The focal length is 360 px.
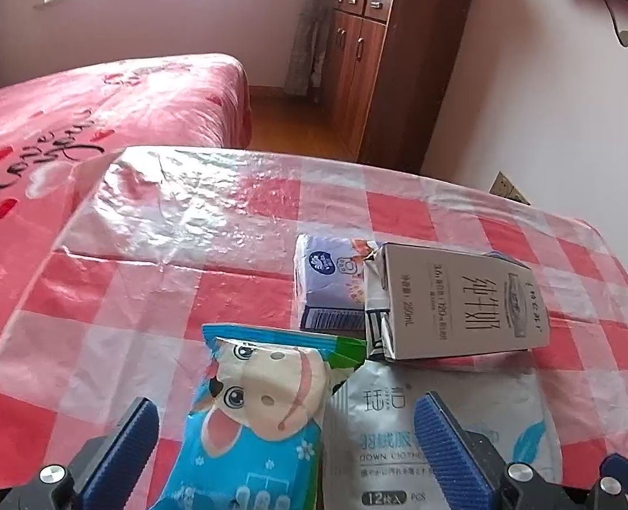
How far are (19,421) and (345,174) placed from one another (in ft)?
1.014

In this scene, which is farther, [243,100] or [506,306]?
[243,100]

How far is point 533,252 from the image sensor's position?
11.63 inches

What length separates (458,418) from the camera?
14.3 cm

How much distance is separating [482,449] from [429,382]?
0.081m

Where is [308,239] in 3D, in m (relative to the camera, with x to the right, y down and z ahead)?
(-0.003, -0.009, 0.209)

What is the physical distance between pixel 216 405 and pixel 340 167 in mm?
254

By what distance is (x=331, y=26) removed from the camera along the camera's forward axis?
68.43 inches

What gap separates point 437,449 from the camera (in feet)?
0.296

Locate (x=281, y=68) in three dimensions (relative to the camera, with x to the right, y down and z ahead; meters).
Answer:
(-0.189, -1.248, 2.130)

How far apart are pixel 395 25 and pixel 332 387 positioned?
1.323m

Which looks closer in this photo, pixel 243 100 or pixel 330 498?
pixel 330 498

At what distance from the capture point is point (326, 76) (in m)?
1.877

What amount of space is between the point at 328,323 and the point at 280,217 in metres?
0.102

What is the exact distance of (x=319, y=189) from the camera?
11.68 inches

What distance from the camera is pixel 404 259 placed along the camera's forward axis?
0.161 meters

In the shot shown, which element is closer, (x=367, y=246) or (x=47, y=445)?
(x=47, y=445)

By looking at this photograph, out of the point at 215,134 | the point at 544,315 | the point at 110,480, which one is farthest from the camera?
the point at 215,134

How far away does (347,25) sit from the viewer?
58.41 inches

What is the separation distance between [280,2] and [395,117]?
1250mm

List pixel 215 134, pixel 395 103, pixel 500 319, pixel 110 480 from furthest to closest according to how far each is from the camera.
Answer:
pixel 395 103 → pixel 215 134 → pixel 500 319 → pixel 110 480

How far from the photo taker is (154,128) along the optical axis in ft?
1.856

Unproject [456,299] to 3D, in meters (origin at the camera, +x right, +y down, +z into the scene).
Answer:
(0.070, 0.020, 0.164)
